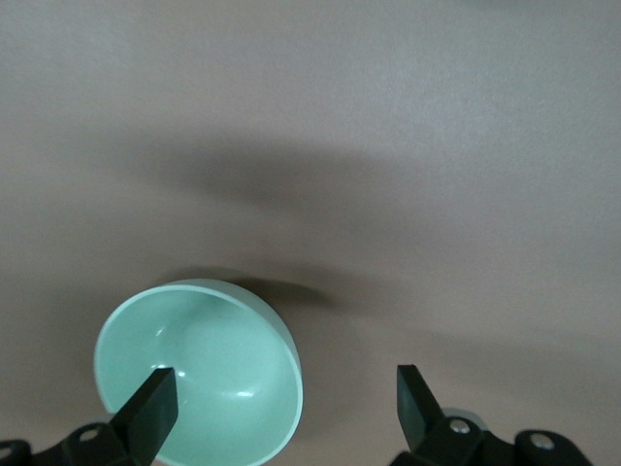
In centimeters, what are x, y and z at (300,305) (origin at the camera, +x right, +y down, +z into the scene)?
(-0.9, 5.0, 26.7)

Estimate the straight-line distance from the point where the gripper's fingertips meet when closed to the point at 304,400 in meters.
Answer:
0.140

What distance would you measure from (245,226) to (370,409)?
16.5 centimetres

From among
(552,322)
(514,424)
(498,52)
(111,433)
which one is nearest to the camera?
(111,433)

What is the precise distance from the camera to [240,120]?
0.240 meters

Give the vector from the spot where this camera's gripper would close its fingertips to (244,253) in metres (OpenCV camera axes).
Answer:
(-0.037, -0.046, 0.098)

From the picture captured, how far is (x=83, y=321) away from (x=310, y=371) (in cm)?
18.2

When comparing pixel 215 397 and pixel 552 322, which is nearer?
pixel 552 322

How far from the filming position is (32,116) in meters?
0.257

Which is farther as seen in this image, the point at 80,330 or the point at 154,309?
the point at 80,330

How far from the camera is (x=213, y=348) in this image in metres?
0.278

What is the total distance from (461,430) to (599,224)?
7.68 inches

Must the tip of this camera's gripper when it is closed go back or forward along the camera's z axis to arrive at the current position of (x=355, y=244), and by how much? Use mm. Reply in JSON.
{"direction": "forward", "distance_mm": 87}

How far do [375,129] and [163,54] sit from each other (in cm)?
14.2

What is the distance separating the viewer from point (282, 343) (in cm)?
22.7

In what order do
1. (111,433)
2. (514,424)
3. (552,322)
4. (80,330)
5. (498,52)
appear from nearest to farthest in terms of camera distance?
1. (111,433)
2. (498,52)
3. (552,322)
4. (514,424)
5. (80,330)

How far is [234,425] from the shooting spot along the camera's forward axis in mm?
270

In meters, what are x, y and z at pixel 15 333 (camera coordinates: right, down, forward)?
(-0.243, 0.081, 0.304)

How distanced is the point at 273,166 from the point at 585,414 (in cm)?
27.5

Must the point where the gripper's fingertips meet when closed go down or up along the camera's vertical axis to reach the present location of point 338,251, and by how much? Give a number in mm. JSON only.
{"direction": "up", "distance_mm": 48}

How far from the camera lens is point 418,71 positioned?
0.220 metres

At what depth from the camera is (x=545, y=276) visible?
9.45 inches

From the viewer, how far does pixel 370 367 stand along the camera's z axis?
10.71 inches

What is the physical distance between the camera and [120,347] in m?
0.256

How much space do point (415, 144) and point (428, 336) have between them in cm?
13.1

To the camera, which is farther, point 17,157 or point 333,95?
point 17,157

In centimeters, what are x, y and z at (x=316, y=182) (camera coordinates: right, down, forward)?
(0.3, -3.4, 24.4)
